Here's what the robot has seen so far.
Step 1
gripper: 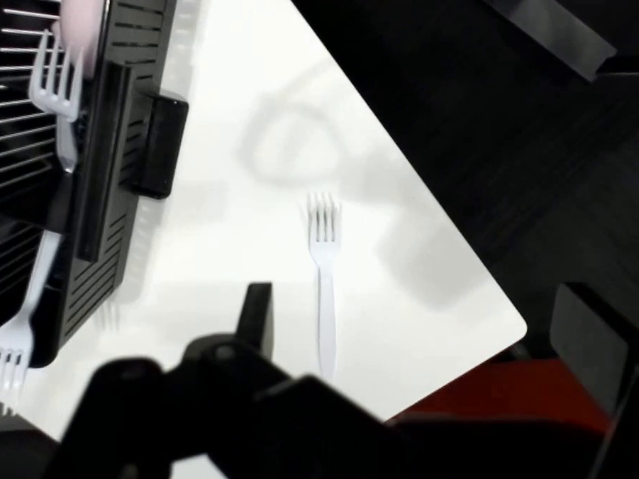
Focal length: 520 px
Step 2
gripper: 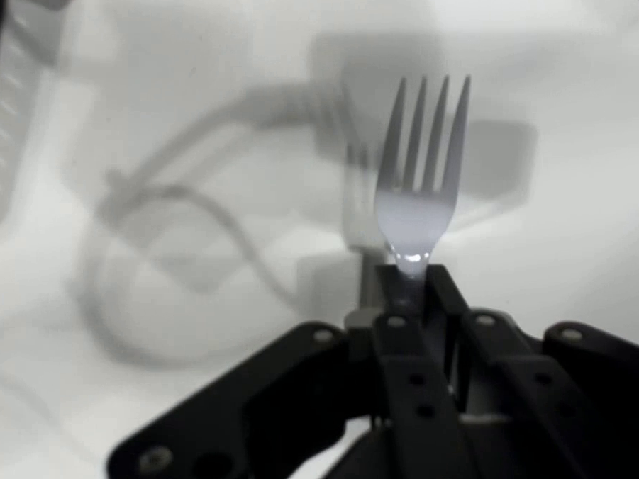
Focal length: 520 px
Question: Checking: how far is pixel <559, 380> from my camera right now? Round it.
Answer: Roughly 10cm.

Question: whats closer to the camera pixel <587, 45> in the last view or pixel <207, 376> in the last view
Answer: Pixel <587, 45> in the last view.

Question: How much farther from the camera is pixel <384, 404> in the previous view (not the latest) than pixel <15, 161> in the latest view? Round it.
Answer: 27cm.

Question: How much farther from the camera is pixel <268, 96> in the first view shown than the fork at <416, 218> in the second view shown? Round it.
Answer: 19cm.

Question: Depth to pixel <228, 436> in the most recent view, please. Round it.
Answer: Roughly 9cm.

